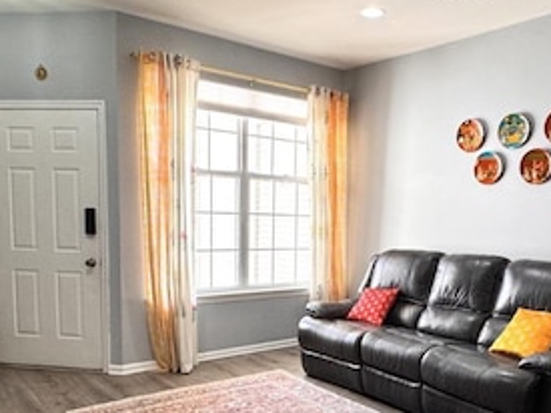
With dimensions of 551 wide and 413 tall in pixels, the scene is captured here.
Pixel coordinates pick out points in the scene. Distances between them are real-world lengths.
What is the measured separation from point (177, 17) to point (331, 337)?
261 cm

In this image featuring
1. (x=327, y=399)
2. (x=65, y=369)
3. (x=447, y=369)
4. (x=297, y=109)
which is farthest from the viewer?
(x=297, y=109)

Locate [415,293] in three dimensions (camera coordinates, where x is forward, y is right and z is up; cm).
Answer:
(411, 114, -71)

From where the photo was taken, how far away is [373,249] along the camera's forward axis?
5084mm

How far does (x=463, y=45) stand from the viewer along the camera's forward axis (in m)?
4.33

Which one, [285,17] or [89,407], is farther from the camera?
[285,17]

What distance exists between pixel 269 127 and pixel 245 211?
81cm

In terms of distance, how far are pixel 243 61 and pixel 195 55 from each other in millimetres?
444

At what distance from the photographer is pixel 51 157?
428cm

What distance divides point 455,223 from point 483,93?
3.38 ft

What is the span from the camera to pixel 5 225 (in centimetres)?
432

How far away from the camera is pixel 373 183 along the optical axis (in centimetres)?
510

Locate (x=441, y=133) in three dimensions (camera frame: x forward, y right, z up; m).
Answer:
(4.46, 1.41, 0.59)

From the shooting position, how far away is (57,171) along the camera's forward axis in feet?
14.0

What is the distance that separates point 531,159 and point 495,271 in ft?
2.79

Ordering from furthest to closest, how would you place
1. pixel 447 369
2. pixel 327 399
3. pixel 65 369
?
pixel 65 369 → pixel 327 399 → pixel 447 369

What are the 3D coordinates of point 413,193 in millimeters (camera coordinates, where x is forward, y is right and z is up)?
(4687, 1250, 97)

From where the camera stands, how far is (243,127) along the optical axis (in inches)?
194

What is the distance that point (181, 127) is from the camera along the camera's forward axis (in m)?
4.35

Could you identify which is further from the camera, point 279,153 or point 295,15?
point 279,153

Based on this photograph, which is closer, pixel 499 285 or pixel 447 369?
pixel 447 369

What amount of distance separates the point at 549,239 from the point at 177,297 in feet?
9.31

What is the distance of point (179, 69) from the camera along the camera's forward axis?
434 centimetres
